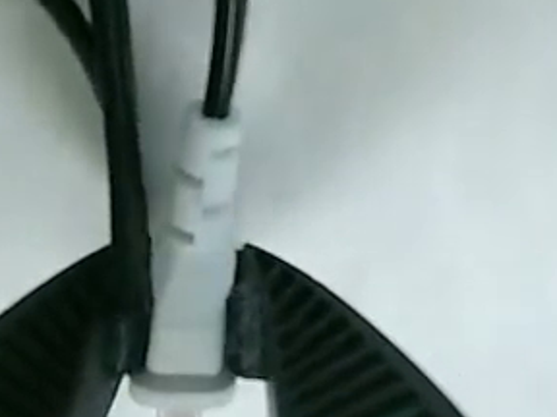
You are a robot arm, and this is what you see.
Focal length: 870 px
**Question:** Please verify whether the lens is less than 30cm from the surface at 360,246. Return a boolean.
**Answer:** true

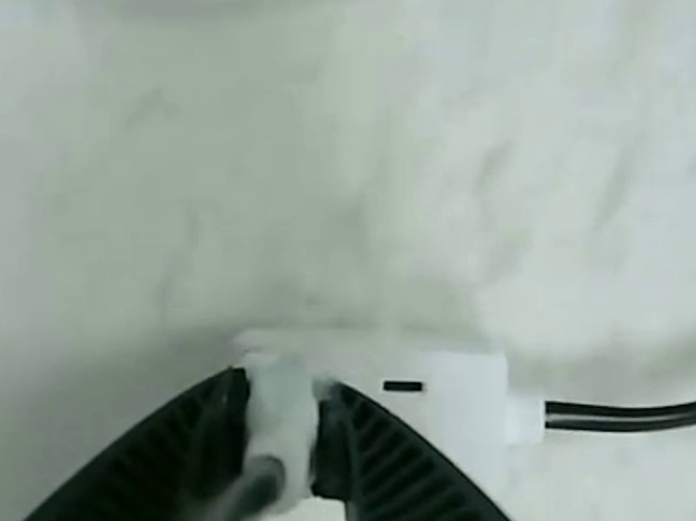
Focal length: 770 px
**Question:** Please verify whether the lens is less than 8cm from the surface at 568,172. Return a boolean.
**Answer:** false

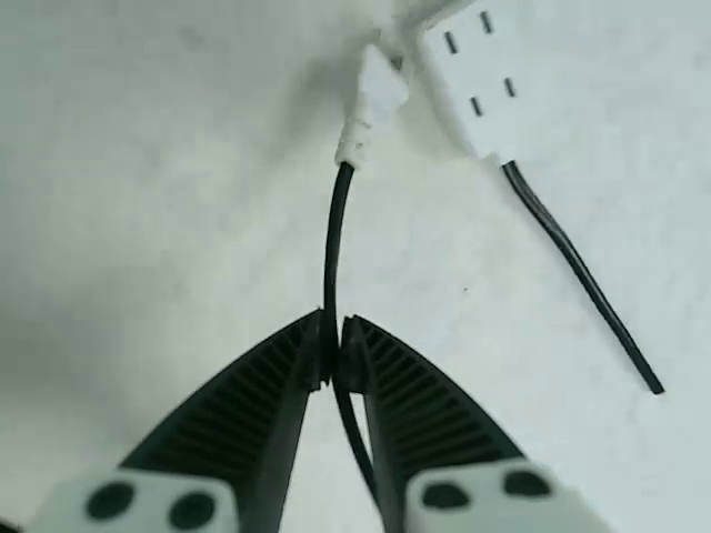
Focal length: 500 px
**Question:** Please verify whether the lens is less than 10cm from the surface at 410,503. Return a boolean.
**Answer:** true

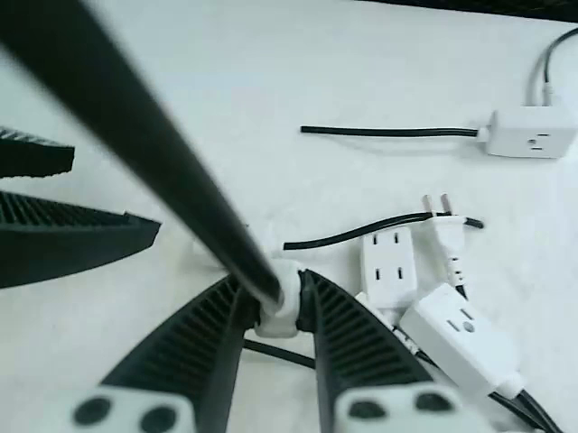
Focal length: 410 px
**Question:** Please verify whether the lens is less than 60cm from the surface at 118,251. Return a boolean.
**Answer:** true

